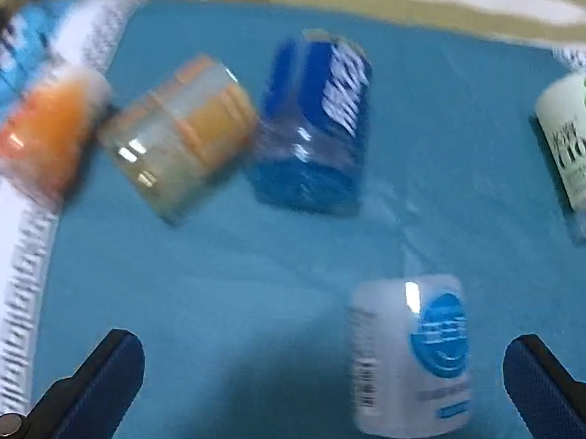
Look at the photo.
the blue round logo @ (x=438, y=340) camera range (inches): 7
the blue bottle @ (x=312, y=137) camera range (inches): 8
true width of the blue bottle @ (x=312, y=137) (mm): 57
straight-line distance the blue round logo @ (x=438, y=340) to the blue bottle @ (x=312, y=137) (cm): 12
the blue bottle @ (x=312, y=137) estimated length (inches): 4
